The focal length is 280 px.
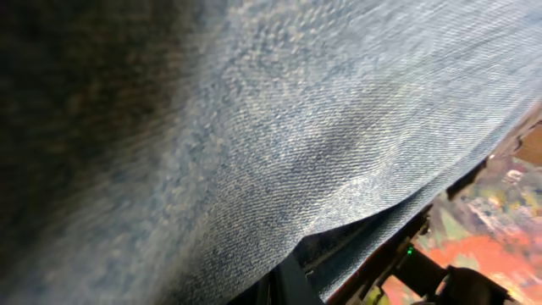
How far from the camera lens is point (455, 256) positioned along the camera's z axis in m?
1.012

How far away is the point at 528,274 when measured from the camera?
85.1cm

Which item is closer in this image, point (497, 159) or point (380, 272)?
point (380, 272)

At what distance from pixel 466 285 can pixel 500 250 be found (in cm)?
68.3

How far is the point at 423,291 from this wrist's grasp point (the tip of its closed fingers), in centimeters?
44.5

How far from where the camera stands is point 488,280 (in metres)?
0.409

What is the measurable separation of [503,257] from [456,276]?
2.248ft

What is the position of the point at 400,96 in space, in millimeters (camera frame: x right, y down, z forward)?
(43, -19, 92)

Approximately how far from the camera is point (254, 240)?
0.264ft

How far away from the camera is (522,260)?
0.850 meters

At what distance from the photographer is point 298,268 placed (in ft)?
0.231

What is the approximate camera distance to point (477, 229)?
92.1cm

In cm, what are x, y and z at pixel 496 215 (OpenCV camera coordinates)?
(71.3, 19.8, 86.3)

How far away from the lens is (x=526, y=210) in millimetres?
799

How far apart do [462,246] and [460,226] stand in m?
0.081

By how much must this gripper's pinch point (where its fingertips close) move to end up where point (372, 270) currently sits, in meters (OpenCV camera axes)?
(0.159, 0.152, 0.337)

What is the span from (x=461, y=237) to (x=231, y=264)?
3.809 ft

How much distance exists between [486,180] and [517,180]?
0.076 metres

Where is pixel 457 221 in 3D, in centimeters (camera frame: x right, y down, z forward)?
(65.8, 24.2, 96.5)

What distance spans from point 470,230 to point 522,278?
0.185 m

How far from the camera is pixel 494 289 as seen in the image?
39.6 centimetres

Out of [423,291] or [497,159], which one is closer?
[423,291]
